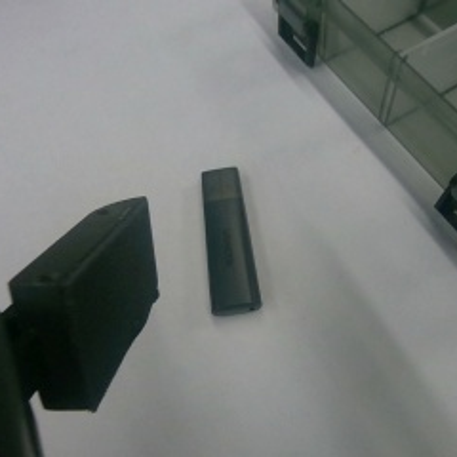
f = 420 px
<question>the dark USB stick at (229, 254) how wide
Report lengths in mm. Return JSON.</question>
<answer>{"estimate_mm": 17}</answer>
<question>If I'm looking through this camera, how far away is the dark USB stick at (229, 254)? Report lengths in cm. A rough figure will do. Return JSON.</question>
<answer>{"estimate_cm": 16}</answer>
